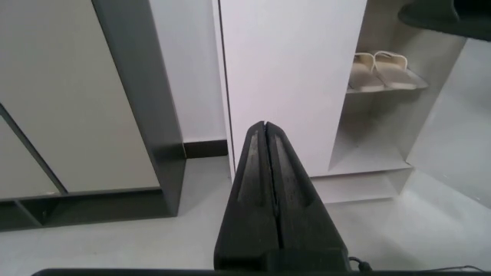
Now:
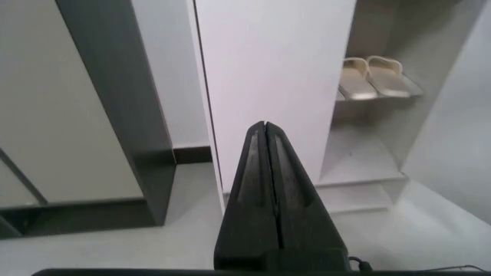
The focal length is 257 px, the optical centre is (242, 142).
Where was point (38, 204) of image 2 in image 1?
[59, 193]
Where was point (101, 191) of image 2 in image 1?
[120, 181]
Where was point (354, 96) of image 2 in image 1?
[362, 89]
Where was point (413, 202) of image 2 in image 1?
[418, 193]
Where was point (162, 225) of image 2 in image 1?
[175, 215]
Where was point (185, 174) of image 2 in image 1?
[195, 168]
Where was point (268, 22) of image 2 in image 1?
[286, 17]
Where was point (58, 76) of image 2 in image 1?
[87, 69]
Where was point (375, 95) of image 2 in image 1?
[382, 88]
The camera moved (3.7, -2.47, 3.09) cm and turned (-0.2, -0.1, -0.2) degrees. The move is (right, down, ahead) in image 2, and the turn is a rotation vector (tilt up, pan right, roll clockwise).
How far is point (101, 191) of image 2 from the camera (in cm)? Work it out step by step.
Match in image 1: (120, 181)
Lens distortion: small
With the camera's turn undone = (120, 181) rotated by (0.2, 0.1, 0.2) degrees = (120, 180)
Shift in x = 120 - 101 = 19 px
Pixels from centre = 120 - 242 = -122 px
Depth = (focal length * move right - pixels from centre * move ahead) / shift = (257 * 3.7 - (-122) * 3.09) / 19 = (950.9 - (-376.98)) / 19 = 1327.88 / 19 = 69.9 cm
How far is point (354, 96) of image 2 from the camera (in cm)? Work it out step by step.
Match in image 1: (362, 89)
Lens distortion: small
With the camera's turn undone = (362, 89) rotated by (0.2, 0.1, 0.2) degrees = (363, 88)
Shift in x = 363 - 354 = 9 px, too small to triangulate
Depth by eye ≈ 59.6 cm
